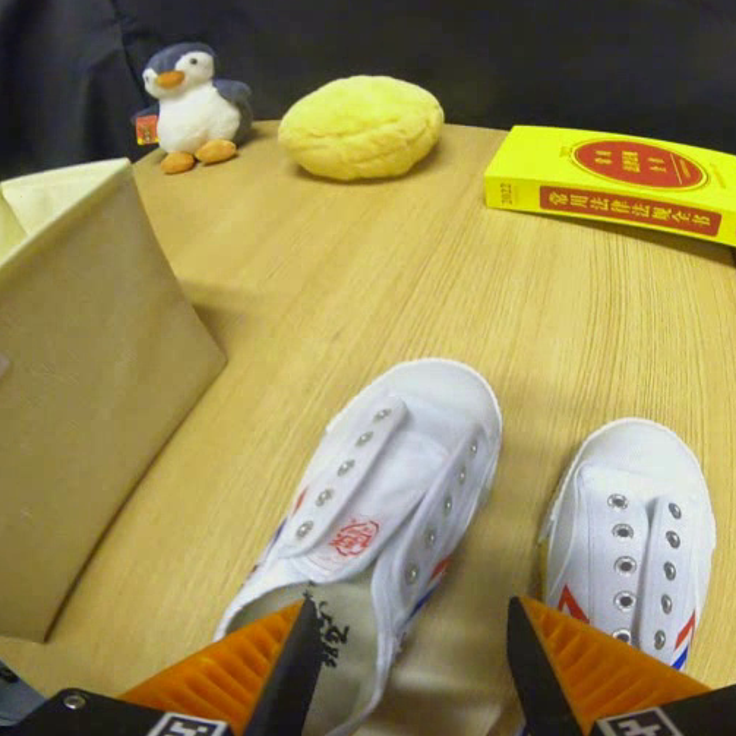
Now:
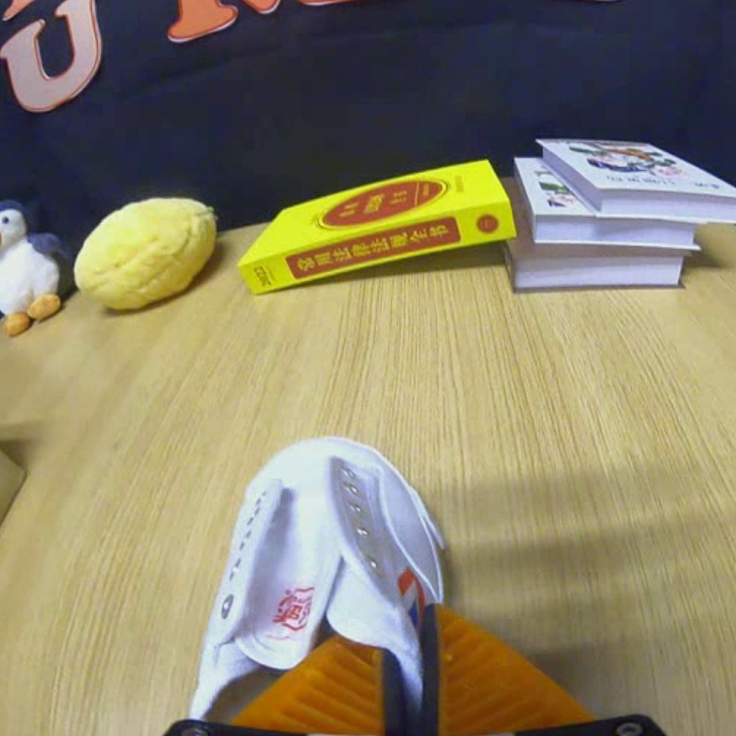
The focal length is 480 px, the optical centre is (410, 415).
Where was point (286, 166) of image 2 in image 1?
[513, 79]
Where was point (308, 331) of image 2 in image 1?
[556, 271]
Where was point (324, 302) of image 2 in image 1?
[569, 243]
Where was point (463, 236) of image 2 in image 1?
[720, 233]
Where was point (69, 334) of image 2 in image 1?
[248, 187]
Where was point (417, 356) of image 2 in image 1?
[670, 342]
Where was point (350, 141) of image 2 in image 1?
[595, 76]
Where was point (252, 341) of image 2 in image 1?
[497, 266]
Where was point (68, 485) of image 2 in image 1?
[260, 374]
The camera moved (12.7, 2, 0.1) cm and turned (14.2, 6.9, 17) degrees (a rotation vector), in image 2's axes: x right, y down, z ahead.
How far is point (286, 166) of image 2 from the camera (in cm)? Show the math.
Same point in image 1: (513, 79)
Lens distortion: too large to triangulate
Depth by eye ≈ 61.5 cm
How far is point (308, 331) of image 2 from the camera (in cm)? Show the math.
Same point in image 1: (556, 271)
Lens distortion: too large to triangulate
Depth by eye ≈ 37.5 cm
